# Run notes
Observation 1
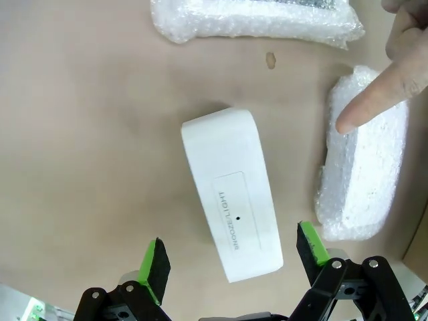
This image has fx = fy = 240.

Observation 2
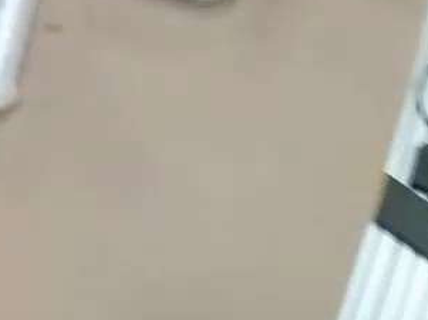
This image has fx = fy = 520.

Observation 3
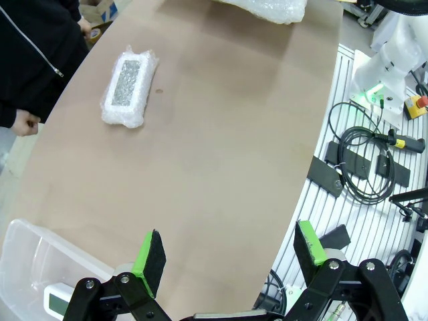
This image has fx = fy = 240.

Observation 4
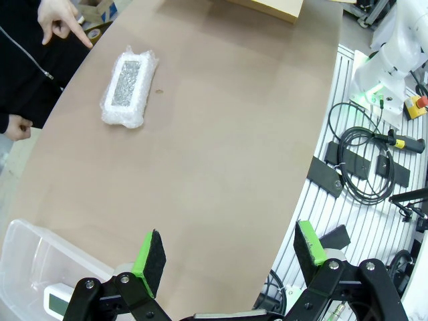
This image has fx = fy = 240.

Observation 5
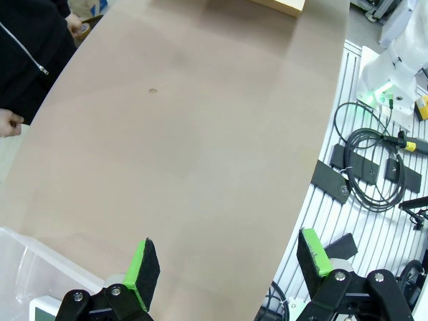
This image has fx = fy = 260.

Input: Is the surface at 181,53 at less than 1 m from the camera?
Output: yes
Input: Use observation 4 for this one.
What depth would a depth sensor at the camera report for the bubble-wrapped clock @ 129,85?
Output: roughly 0.452 m
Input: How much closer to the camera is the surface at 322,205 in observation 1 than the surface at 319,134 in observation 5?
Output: 0.281 m
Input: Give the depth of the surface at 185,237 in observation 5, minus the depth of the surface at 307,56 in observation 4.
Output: -0.096 m
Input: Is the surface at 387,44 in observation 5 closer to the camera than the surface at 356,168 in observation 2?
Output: no
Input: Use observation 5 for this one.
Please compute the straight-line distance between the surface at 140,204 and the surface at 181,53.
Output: roughly 0.329 m
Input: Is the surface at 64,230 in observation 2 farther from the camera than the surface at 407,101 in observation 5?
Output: no
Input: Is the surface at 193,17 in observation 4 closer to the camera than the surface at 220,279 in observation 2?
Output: no
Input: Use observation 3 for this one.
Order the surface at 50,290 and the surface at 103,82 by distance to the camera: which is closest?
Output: the surface at 50,290
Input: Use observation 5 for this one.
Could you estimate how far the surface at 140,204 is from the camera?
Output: roughly 0.451 m
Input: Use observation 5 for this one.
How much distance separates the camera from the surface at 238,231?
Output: roughly 0.447 m
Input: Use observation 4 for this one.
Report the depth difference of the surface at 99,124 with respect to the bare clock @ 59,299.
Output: roughly 0.128 m
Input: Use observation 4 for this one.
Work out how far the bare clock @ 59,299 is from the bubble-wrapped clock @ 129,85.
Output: roughly 0.461 m
